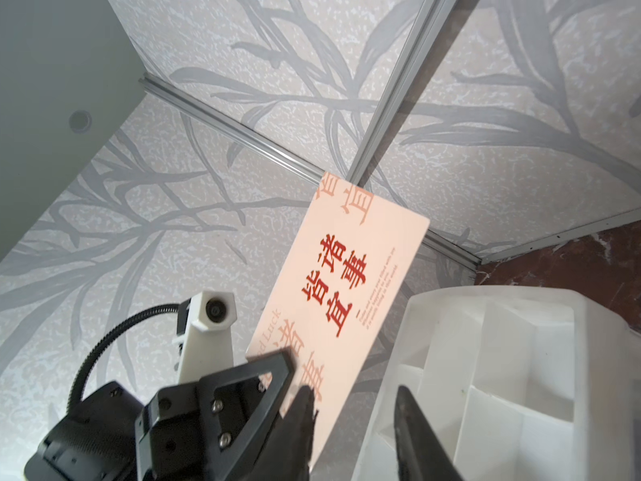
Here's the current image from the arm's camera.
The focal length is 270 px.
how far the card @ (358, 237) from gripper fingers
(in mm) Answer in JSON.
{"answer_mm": 82}

